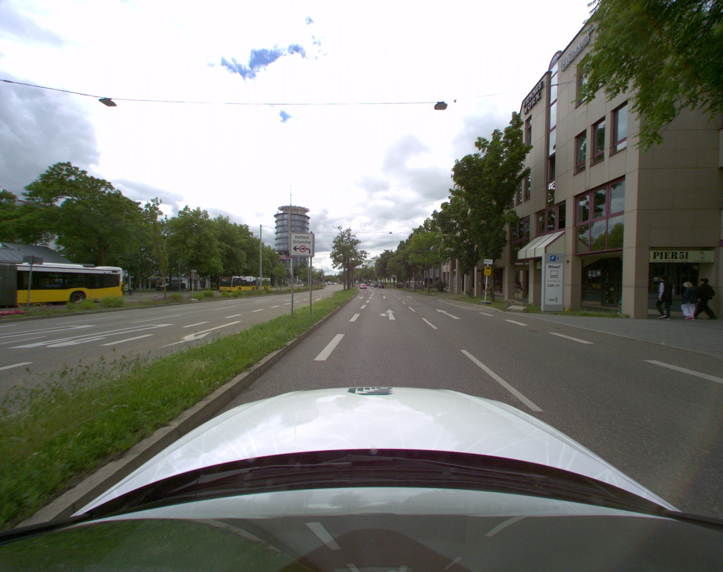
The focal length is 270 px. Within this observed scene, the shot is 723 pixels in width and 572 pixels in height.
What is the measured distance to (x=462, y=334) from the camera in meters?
8.15

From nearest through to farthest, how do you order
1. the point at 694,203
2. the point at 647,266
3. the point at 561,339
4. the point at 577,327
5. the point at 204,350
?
the point at 204,350
the point at 561,339
the point at 577,327
the point at 694,203
the point at 647,266

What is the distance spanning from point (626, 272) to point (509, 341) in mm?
9393

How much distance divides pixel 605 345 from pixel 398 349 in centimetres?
505

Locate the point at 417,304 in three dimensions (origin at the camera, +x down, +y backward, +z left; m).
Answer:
(1.47, -20.08, -3.76)

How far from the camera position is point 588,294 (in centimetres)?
1866

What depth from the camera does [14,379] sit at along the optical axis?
14.7 ft

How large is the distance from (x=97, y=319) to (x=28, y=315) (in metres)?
3.64

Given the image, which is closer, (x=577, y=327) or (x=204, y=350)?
(x=204, y=350)

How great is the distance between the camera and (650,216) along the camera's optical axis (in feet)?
37.6

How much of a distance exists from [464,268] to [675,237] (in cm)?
1462

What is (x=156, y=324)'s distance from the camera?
11159mm

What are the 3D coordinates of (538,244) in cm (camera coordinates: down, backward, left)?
(-251, -1726, -1095)

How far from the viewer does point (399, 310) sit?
15.6m

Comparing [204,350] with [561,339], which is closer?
[204,350]

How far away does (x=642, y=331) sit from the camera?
8096mm

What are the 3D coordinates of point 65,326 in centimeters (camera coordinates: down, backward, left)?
(167, -1090, 1212)

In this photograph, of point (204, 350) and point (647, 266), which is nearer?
point (204, 350)

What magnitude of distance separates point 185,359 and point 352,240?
49.1m

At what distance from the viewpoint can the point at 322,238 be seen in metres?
11.7

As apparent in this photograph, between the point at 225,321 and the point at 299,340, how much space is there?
20.1 feet

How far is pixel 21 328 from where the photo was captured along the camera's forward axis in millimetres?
10539

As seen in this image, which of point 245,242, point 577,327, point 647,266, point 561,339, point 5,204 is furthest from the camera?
point 245,242
